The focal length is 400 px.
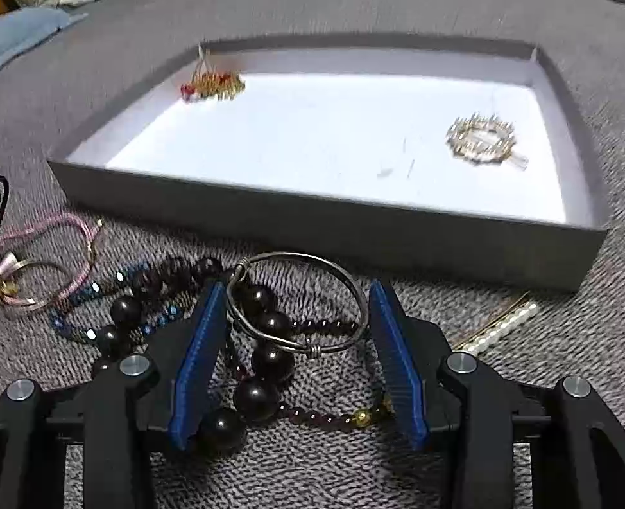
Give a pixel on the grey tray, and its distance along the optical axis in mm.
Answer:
(332, 236), 156 mm

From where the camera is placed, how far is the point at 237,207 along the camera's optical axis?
16.2 cm

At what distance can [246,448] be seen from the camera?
0.118 metres

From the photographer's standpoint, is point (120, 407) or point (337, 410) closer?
point (120, 407)

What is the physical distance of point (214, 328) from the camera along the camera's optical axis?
10.7cm

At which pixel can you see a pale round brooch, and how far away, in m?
(481, 139), 0.210 m

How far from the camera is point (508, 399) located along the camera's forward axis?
0.231ft

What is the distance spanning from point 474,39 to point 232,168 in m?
0.197

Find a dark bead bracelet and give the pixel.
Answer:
(257,363)

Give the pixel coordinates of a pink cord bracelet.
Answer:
(49, 260)

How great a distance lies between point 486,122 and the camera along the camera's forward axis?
21.8 cm

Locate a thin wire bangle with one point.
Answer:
(299, 302)

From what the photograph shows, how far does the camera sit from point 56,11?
0.625 meters

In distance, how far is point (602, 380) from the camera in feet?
0.359

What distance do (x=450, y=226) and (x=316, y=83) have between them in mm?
206

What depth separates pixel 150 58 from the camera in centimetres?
39.2

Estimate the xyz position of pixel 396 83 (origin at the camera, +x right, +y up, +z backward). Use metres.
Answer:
(0.064, 0.126, -0.272)

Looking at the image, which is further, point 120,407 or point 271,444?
point 271,444

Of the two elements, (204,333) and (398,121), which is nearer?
(204,333)

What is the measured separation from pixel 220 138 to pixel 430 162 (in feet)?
0.459

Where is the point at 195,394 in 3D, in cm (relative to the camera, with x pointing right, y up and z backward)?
(-2.6, -3.2, -8.2)

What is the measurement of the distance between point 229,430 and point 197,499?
2.7 centimetres
